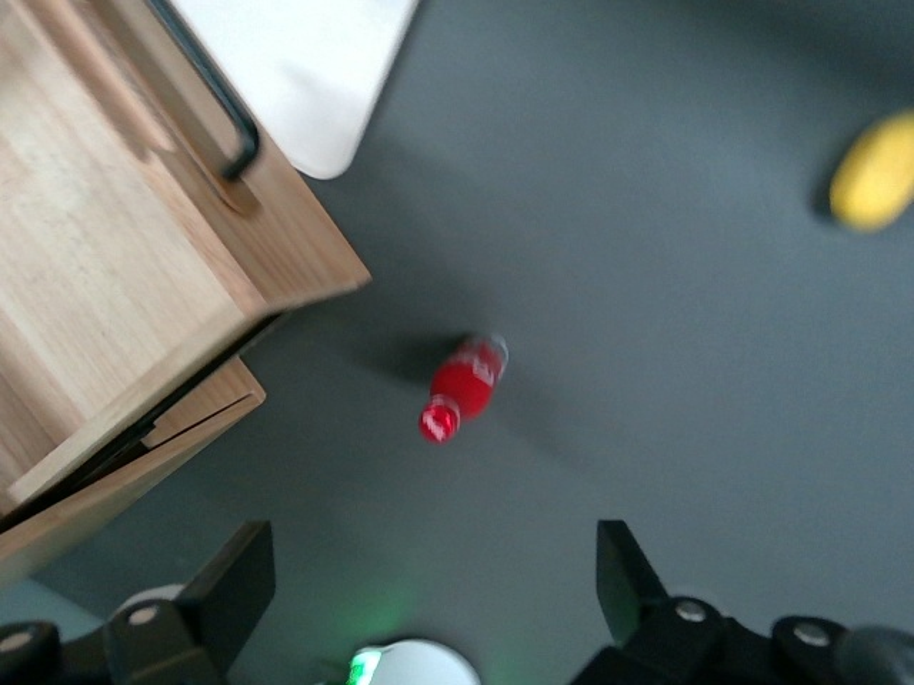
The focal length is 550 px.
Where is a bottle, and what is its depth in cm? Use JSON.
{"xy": [464, 381], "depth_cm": 46.4}
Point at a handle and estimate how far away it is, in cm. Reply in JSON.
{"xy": [173, 22], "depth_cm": 27.9}
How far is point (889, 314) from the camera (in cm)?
50.2
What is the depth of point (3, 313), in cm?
43.5
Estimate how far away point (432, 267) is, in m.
0.575
